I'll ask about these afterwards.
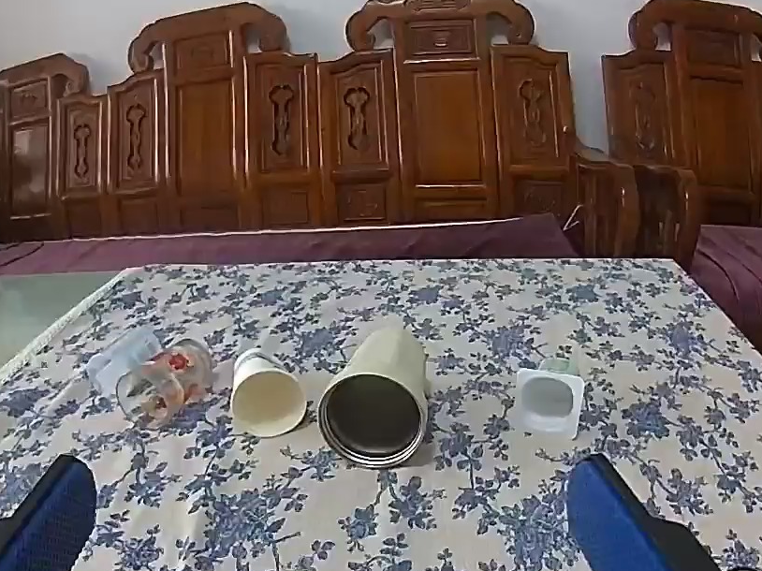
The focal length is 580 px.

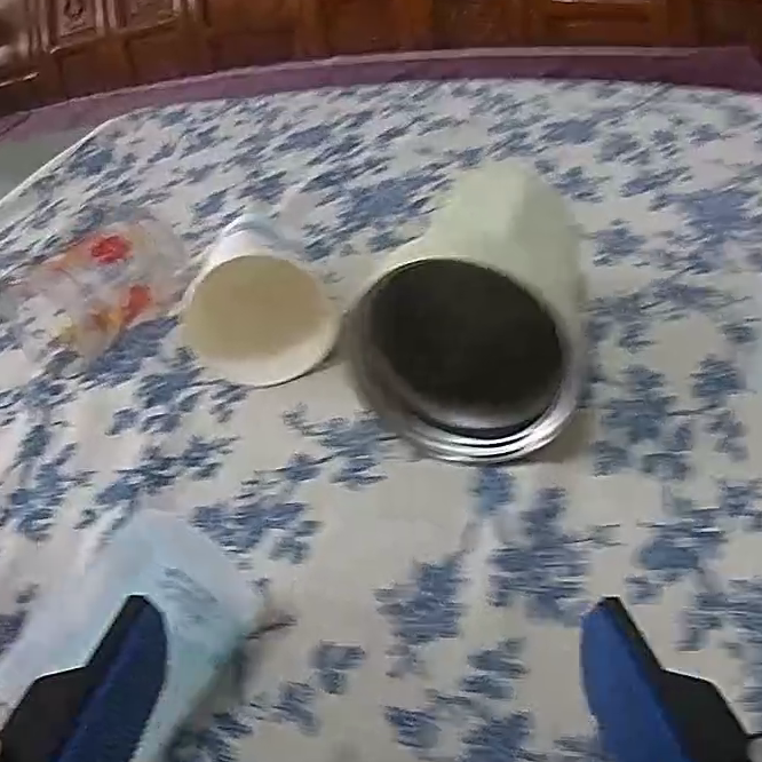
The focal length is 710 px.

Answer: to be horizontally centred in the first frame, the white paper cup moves right.
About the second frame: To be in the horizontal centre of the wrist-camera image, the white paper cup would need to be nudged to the right.
